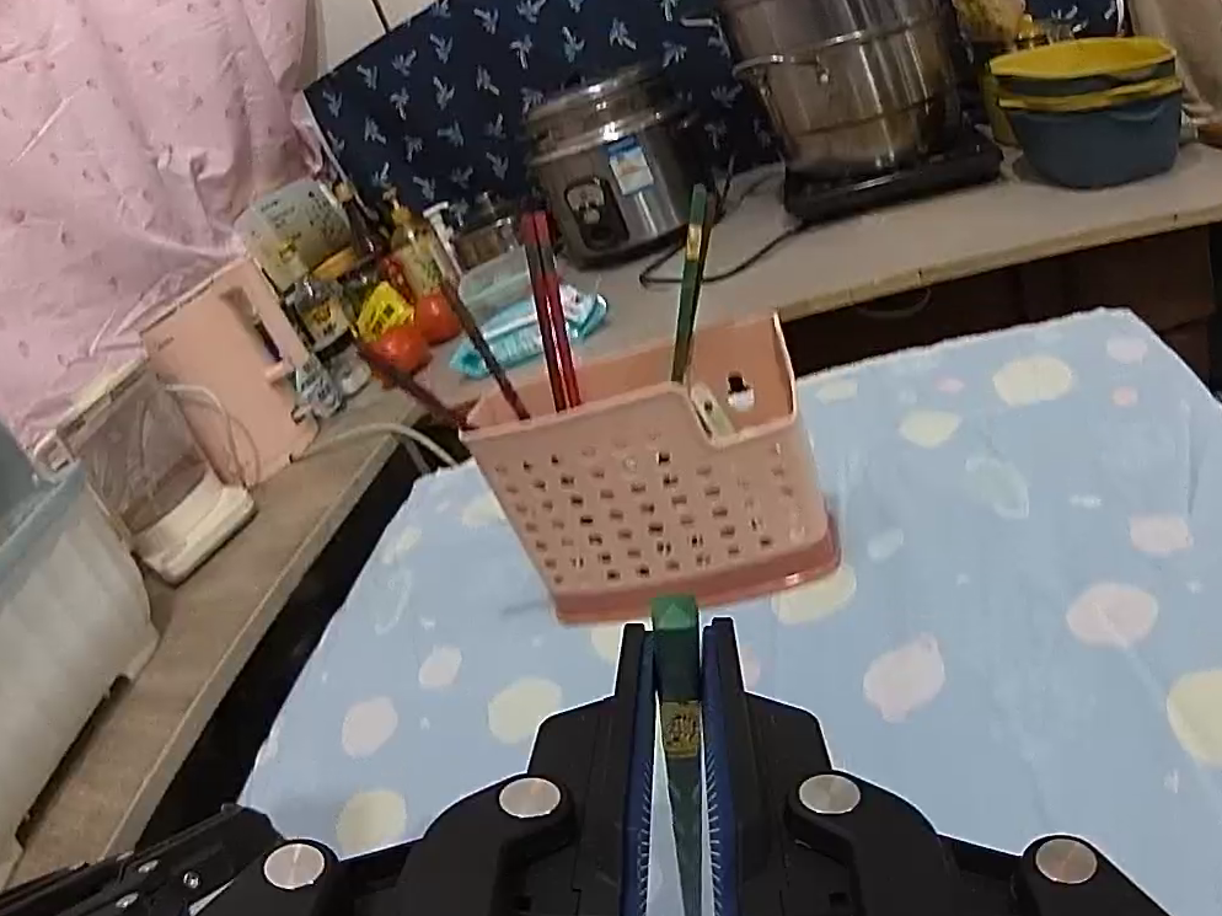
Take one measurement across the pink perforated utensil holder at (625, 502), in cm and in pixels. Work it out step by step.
Physical size ≈ 18.2 cm
Edge pixels: (510, 524), (807, 440)
Size in the image = √((807 - 510)² + (524 - 440)²) = 309 px
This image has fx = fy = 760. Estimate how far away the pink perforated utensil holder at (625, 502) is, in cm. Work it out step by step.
Distance from the camera = focal length · physical size / size in the image = 760 · 18.2 / 309 = 44.8 cm
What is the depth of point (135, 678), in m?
0.538
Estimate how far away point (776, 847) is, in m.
0.072
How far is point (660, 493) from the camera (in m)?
0.419
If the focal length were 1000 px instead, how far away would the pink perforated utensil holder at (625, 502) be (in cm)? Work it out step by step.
Distance from the camera = focal length · physical size / size in the image = 1000 · 18.2 / 309 = 58.9 cm
